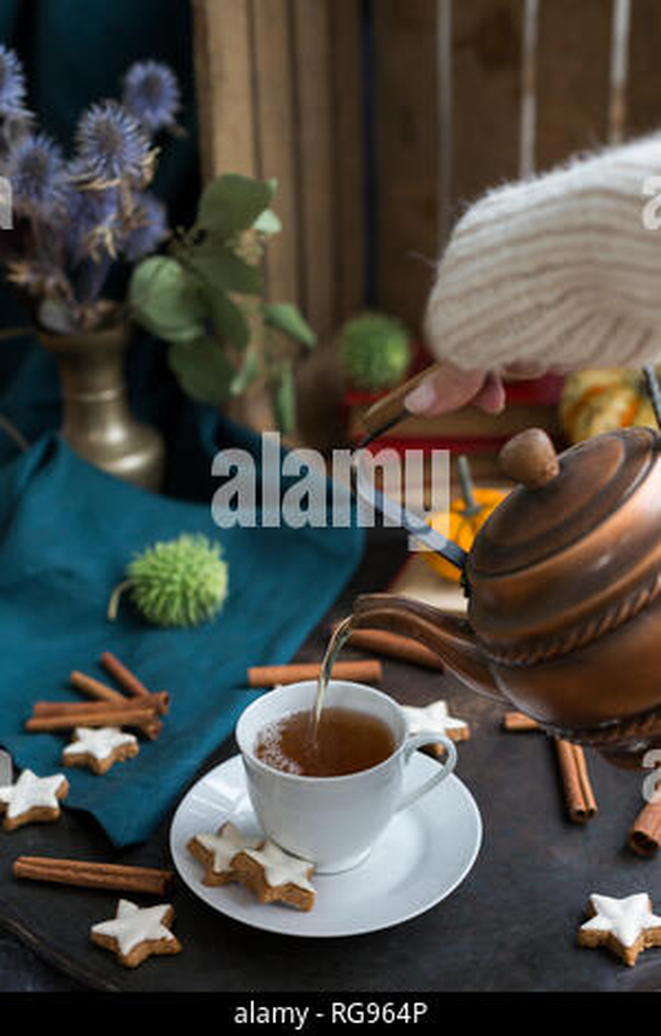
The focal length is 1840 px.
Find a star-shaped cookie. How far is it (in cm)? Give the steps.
Pixel: (137, 933)
Edges: (91, 935), (168, 931)
Size in the image = sqrt((168 - 91)^2 + (935 - 931)^2) = 77 px
True size: about 3.6 cm
Distance from the camera = focal length * true size / size in the image = 1840 * 3.6 / 77 = 86.0 cm
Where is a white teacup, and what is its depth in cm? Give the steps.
Pixel: (333, 799)
Edges: (250, 792), (454, 761)
Size in the image = sqrt((454 - 250)^2 + (792 - 761)^2) = 206 px
True size: about 9.9 cm
Distance from the camera = focal length * true size / size in the image = 1840 * 9.9 / 206 = 88.4 cm
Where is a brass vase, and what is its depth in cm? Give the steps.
Pixel: (104, 406)
Edges: (73, 336), (144, 488)
Size in the image = sqrt((144 - 73)^2 + (488 - 336)^2) = 168 px
True size: about 11.7 cm
Distance from the camera = focal length * true size / size in the image = 1840 * 11.7 / 168 = 128.1 cm
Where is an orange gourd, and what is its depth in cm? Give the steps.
Pixel: (461, 519)
Edges: (439, 574), (468, 463)
Size in the image = sqrt((468 - 439)^2 + (574 - 463)^2) = 115 px
True size: about 7.2 cm
Distance from the camera = focal length * true size / size in the image = 1840 * 7.2 / 115 = 115.2 cm
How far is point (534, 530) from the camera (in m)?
0.768
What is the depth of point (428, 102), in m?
1.500
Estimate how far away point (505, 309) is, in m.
0.811
